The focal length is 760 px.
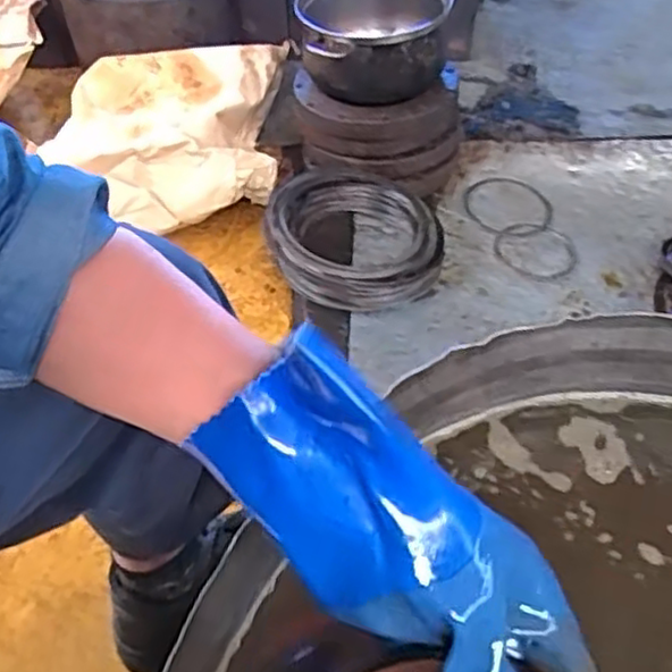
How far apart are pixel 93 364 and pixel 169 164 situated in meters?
0.688

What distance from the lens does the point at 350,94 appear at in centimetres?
101.1

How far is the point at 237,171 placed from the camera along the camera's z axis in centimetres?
102.4

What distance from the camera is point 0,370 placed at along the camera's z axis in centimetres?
36.2

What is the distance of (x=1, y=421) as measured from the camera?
0.400 m

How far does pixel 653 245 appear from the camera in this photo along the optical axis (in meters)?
1.089

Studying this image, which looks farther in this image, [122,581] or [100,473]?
[122,581]

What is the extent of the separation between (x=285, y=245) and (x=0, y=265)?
60.7 cm

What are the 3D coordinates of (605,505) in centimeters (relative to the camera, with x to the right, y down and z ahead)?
(17.2, 10.5, 51.5)

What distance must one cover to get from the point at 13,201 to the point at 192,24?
881 millimetres

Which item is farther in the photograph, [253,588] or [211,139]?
[211,139]

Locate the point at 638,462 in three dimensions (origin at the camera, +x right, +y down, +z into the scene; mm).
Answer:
(203, 81, 536)

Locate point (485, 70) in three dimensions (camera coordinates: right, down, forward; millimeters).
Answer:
(277, -490, 1358)

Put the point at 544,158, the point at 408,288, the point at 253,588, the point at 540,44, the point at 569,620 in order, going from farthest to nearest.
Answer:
1. the point at 540,44
2. the point at 544,158
3. the point at 408,288
4. the point at 253,588
5. the point at 569,620

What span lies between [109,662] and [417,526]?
1.731ft

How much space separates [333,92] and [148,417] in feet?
2.494

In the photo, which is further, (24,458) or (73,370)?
(24,458)

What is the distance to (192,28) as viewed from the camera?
1106 millimetres

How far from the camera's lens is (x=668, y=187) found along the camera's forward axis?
45.45 inches

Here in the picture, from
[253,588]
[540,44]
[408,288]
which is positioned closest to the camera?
[253,588]

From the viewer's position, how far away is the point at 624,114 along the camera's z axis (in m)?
1.323

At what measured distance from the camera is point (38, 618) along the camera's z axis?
0.774 metres

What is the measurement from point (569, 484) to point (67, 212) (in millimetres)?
361
